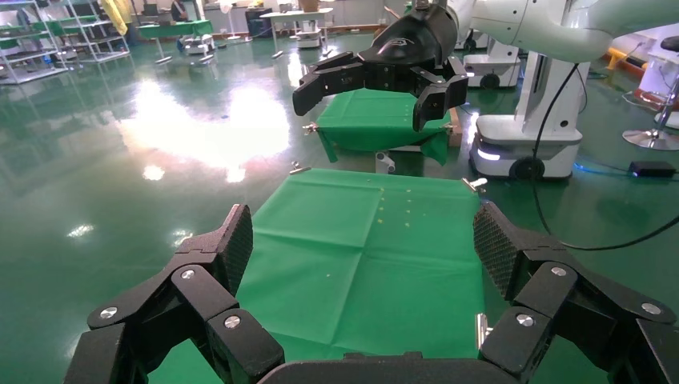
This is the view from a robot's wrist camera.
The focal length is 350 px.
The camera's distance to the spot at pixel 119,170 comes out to 2.56 meters.
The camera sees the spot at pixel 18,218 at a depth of 2.08 meters.
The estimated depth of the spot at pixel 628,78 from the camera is 3.80 meters.
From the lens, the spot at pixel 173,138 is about 3.00 meters away.
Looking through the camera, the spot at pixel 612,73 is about 3.96 meters away.
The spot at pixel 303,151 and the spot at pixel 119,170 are 1.36 meters apart.
